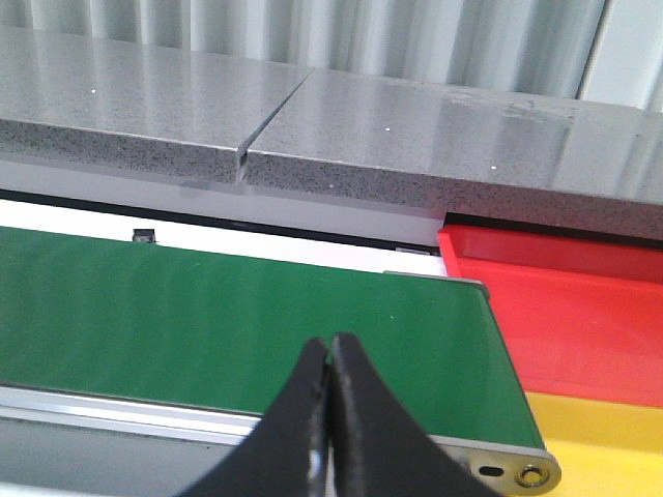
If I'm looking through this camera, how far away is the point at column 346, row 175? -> 53.0 centimeters or so.
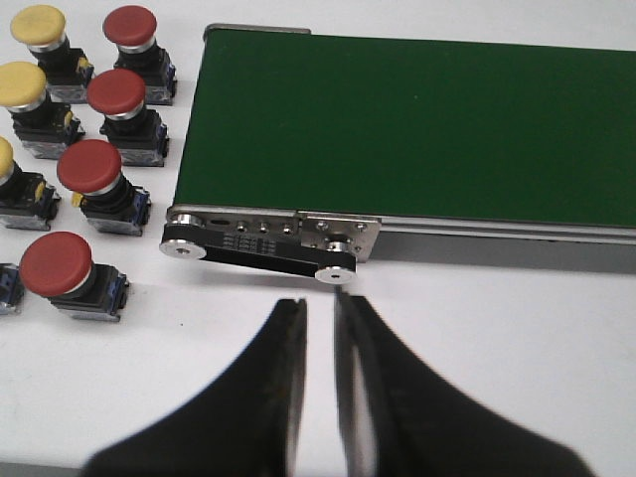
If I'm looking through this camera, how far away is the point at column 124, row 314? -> 33.2 centimeters or so.
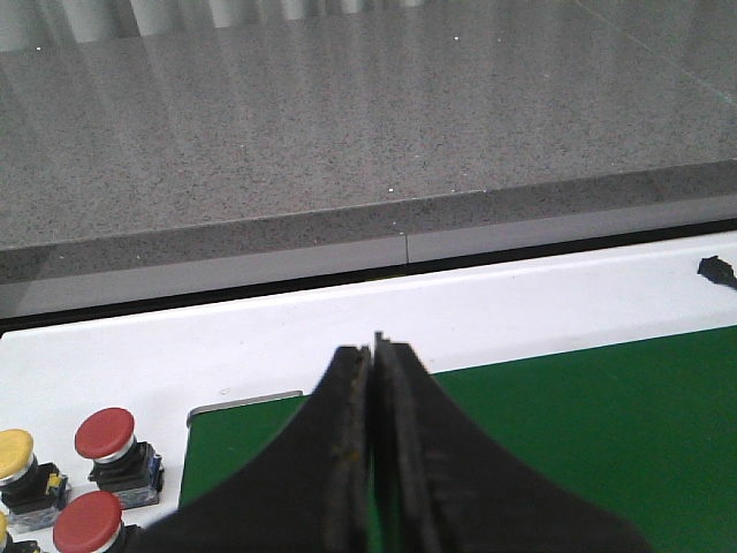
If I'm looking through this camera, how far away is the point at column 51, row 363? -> 52.4 centimeters or so.
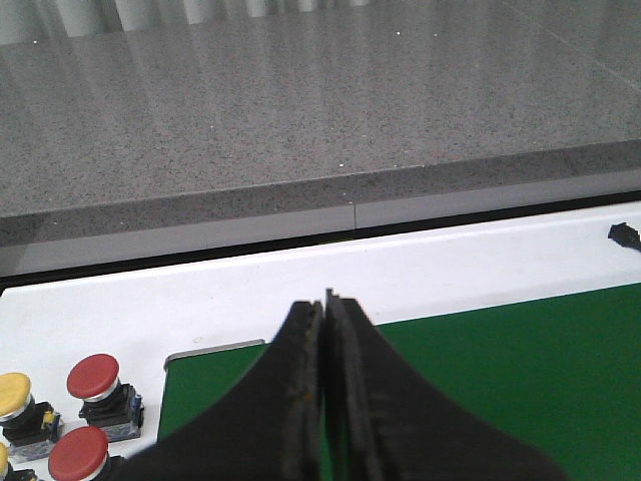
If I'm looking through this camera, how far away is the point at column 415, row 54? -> 77.4 centimeters or so.
